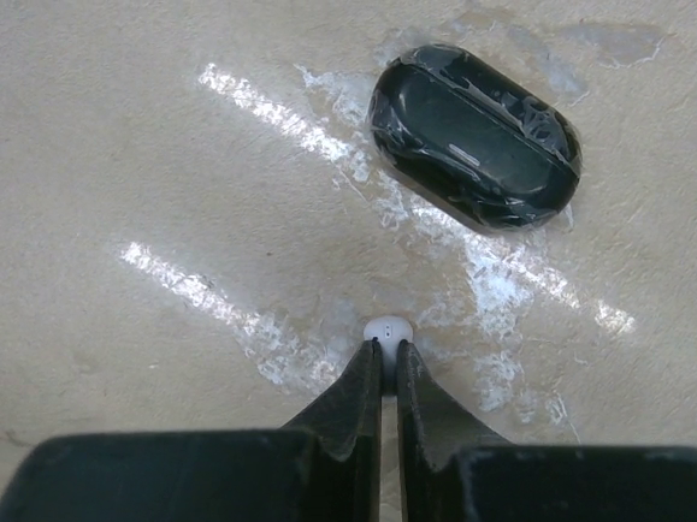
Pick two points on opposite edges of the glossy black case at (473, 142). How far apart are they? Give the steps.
Physical size: about 6.5 cm
Edge pixels: (379, 79), (566, 204)
Apparent size = sqrt((566 - 379)^2 + (204 - 79)^2) = 225 px
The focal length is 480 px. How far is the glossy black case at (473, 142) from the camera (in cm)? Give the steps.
Distance from the camera = focal length * physical size / apparent size = 480 * 6.5 / 225 = 13.9 cm
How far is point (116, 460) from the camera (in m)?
0.032
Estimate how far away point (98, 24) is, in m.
0.156
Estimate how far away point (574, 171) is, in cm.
13.4
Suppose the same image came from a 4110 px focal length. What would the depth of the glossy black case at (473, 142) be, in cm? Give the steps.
Distance from the camera = focal length * physical size / apparent size = 4110 * 6.5 / 225 = 118.7 cm
